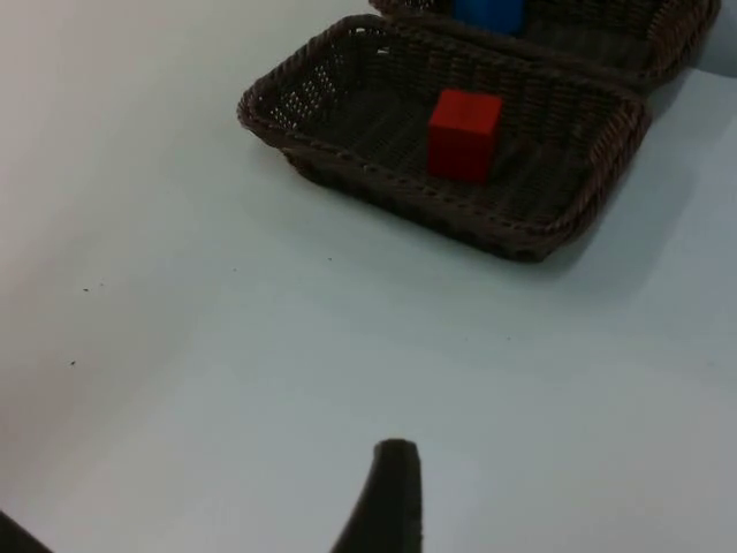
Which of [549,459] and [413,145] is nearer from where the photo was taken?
[549,459]

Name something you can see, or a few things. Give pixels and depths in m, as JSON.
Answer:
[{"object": "red cube", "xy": [463, 135], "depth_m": 0.534}]

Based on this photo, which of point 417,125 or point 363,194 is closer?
point 363,194

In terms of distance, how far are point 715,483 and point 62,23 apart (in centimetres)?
77.0

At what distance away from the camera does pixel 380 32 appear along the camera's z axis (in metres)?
0.637

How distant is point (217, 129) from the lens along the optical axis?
0.646 meters

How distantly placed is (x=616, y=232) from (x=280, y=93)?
293 mm

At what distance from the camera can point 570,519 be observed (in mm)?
396

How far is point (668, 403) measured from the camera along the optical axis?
1.453 feet

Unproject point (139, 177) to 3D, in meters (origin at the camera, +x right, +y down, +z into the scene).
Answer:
(-0.194, -0.102, 0.604)

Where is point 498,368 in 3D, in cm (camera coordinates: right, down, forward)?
(8.7, 4.7, 46.4)

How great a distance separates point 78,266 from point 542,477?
36.8 centimetres

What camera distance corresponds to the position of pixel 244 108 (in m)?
0.555

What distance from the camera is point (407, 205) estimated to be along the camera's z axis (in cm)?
53.0

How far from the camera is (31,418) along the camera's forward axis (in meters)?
0.451

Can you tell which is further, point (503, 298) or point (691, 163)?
point (691, 163)

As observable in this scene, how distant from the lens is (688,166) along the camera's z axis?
0.590m

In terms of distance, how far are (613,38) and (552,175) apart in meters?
0.218
